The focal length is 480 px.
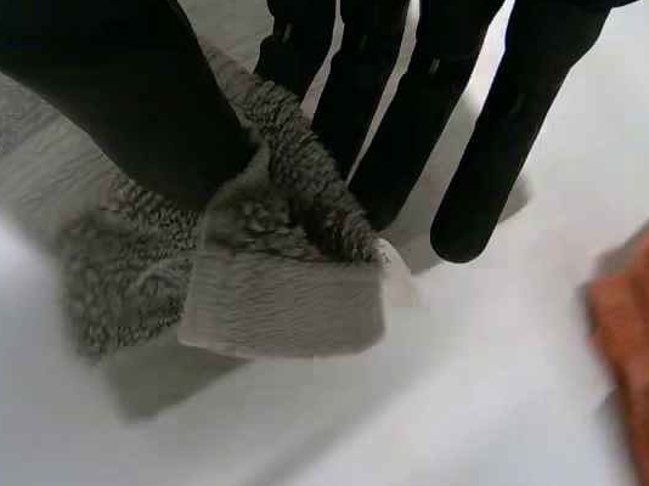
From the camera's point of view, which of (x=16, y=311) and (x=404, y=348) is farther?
(x=404, y=348)

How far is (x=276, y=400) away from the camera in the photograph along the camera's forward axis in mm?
178

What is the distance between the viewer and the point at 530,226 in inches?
10.96

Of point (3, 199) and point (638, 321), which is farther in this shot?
point (638, 321)

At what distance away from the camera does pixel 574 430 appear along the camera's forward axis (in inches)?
9.58

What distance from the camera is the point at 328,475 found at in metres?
0.178

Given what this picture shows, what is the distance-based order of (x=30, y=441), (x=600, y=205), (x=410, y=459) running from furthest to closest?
(x=600, y=205)
(x=410, y=459)
(x=30, y=441)

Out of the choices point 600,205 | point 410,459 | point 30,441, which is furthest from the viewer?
point 600,205

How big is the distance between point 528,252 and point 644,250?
0.056m

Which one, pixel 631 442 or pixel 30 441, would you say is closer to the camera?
pixel 30 441

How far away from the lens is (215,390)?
0.169m

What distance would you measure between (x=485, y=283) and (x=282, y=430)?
0.427 feet

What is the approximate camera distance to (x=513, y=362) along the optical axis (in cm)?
23.8

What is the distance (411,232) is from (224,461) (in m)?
0.132

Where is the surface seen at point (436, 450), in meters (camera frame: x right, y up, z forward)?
(0.048, -0.088, 0.203)

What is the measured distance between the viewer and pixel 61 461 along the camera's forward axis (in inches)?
5.66

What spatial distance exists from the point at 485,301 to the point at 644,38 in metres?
0.368

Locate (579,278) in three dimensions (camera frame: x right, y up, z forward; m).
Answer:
(0.148, -0.021, 0.283)

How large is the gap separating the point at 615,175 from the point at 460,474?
0.246m

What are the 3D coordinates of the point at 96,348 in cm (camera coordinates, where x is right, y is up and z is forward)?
(-7.4, -3.4, 15.3)

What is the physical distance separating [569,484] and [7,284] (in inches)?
10.08

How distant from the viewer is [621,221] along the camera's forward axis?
32.3cm

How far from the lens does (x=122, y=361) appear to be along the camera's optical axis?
0.158 m
